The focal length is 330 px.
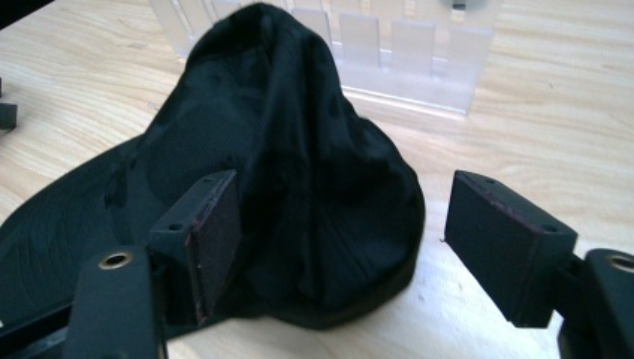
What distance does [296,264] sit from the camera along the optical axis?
0.450ft

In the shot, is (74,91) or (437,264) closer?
(437,264)

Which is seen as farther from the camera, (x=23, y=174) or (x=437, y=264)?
(x=23, y=174)

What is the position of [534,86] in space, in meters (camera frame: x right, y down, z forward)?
(0.175, -0.075, 0.257)

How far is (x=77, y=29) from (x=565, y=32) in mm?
551

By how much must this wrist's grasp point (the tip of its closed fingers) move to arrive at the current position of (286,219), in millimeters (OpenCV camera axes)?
(-20, 7, 15)

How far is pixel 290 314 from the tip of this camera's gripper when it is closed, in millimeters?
75

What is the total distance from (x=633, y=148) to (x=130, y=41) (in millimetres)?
479

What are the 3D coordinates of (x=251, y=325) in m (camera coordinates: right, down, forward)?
(-0.034, 0.077, 0.173)

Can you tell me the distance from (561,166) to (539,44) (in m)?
0.145

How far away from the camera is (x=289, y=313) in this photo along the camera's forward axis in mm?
154

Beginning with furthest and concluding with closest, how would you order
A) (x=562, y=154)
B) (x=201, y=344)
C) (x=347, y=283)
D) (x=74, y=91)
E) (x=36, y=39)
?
(x=36, y=39), (x=74, y=91), (x=562, y=154), (x=201, y=344), (x=347, y=283)

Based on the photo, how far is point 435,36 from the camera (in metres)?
0.210

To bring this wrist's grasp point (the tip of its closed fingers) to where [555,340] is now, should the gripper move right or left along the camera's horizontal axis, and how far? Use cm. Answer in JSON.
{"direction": "right", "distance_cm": 10.4}

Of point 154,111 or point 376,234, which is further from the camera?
point 154,111

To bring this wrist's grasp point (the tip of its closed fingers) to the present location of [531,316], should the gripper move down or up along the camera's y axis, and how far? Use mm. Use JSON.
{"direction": "down", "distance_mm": 21}

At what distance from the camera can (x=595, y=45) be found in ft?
0.912

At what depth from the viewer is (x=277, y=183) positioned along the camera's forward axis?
122mm

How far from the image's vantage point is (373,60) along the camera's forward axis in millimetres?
244

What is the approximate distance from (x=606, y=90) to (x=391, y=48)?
170mm

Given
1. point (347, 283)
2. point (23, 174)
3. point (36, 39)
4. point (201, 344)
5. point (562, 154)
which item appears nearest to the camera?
point (347, 283)

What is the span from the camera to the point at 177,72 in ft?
1.073

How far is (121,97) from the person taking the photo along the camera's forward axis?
311mm

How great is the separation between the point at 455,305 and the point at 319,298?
76 millimetres

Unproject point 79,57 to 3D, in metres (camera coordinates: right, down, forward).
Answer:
(-0.270, -0.141, 0.368)

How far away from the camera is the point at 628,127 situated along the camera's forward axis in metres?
0.222

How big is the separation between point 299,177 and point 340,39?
16.2cm
